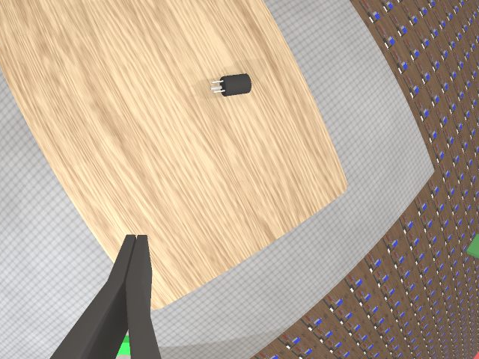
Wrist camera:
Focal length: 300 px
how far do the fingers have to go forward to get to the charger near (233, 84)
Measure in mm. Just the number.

271

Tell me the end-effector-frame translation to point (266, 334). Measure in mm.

right 142, down 372, forward 198

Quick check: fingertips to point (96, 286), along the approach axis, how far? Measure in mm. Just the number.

191

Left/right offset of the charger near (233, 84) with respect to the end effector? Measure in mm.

right 74

